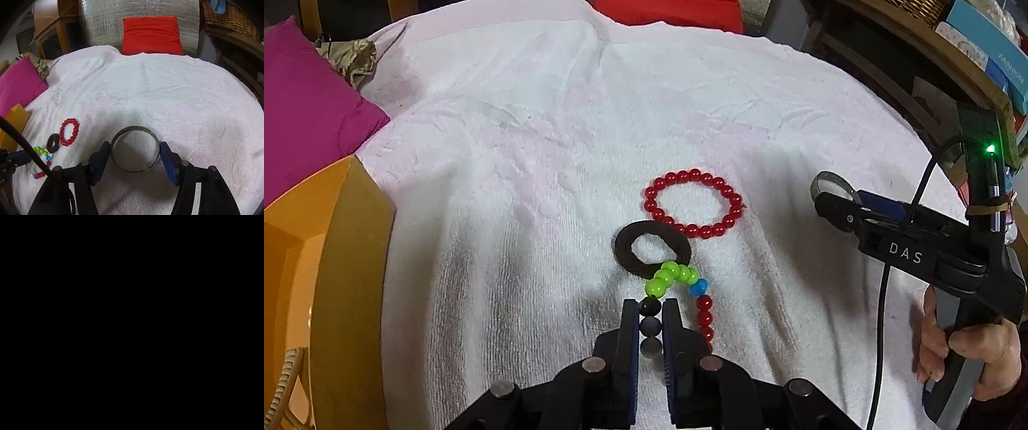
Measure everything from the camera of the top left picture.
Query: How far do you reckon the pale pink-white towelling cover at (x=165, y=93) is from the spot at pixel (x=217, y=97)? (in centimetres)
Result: Approximately 13.4 centimetres
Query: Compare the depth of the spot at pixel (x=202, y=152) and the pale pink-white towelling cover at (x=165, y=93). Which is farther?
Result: The pale pink-white towelling cover at (x=165, y=93)
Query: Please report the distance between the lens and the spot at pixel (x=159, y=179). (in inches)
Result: Approximately 3.8 inches
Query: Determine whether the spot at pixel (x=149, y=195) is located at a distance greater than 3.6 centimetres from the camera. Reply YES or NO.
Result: YES
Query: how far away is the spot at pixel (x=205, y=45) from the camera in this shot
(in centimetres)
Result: Approximately 55.4 centimetres
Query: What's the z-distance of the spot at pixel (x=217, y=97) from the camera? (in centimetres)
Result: Approximately 17.5 centimetres
